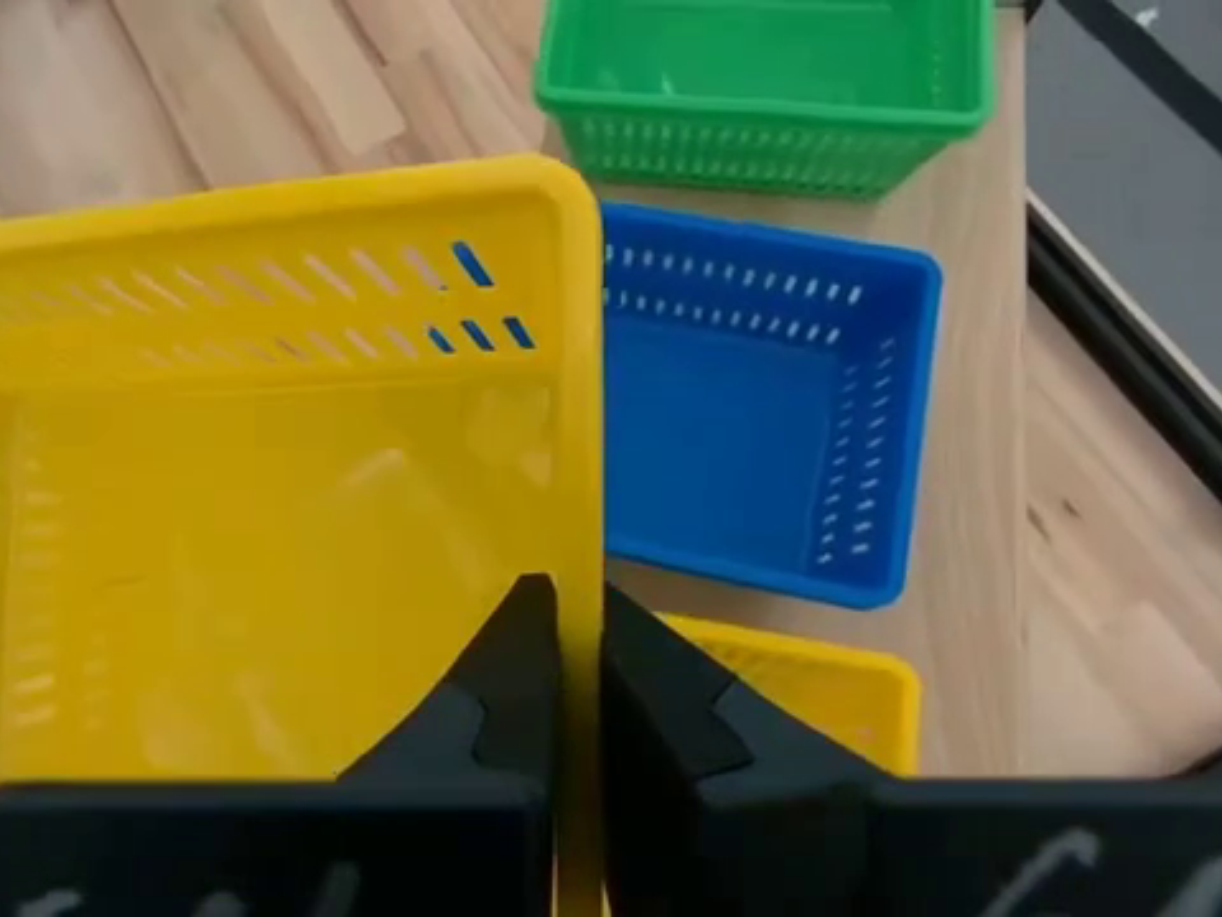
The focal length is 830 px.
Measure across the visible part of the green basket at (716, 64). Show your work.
True span ≈ 14.9 cm
Edges: (538, 98), (991, 98)
Span in pixels = 991 − 538 = 453 px
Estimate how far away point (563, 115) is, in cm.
29.7
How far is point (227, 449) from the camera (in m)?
0.164
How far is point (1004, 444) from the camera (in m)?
0.299
